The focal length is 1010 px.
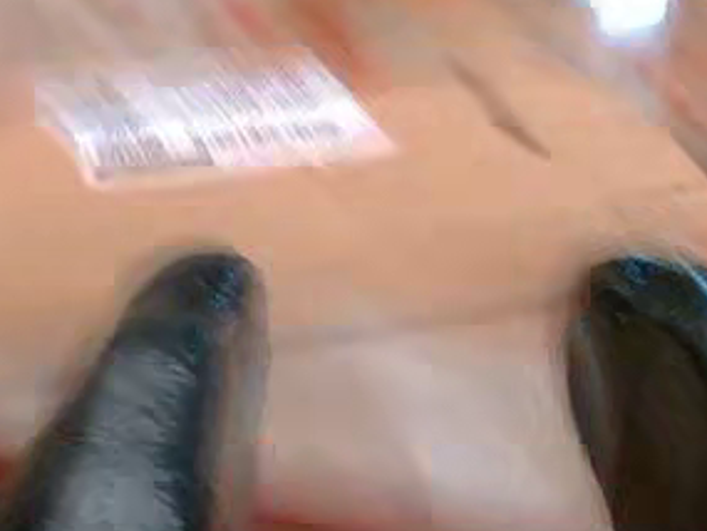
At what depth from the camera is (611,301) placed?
0.088 m

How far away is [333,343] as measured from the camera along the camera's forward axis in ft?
0.807

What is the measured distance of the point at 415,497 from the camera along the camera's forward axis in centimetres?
21.4

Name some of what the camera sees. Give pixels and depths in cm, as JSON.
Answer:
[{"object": "cardboard", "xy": [224, 202], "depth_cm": 29.3}]

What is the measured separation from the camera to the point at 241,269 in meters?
0.092

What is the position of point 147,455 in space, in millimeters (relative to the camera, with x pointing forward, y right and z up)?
(60, -13, -12)

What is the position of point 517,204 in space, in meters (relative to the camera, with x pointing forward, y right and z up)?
(0.307, 0.048, 0.018)

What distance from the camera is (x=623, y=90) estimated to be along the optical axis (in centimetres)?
43.1

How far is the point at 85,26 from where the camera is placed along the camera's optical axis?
0.502 m

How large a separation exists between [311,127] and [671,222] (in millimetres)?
119

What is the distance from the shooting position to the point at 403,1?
0.557 metres

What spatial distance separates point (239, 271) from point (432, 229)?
0.664 ft

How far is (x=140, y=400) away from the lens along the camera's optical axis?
0.064 metres
